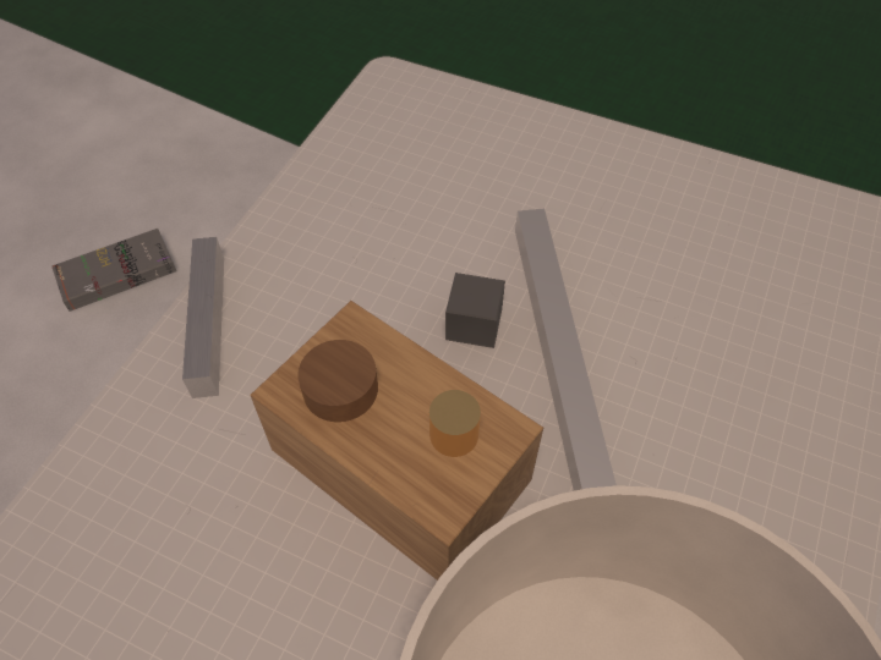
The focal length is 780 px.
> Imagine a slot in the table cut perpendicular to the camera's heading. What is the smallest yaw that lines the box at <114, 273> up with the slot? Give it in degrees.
28 degrees.
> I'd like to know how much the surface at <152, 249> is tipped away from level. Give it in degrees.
0 degrees.
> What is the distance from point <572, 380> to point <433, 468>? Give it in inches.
3.7 inches.
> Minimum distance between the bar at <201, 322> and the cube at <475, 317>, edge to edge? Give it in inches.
4.5 inches.
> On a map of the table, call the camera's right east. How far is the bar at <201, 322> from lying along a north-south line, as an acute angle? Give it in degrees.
7 degrees.
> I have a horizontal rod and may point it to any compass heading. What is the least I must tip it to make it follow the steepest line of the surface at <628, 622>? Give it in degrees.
0 degrees.
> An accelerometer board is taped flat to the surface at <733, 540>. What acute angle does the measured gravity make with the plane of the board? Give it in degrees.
0 degrees.
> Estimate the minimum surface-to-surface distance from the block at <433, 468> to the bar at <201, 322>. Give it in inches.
1.6 inches.
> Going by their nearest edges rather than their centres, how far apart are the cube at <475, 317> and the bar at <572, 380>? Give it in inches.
0.6 inches.
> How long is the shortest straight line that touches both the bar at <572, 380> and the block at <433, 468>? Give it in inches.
0.7 inches.
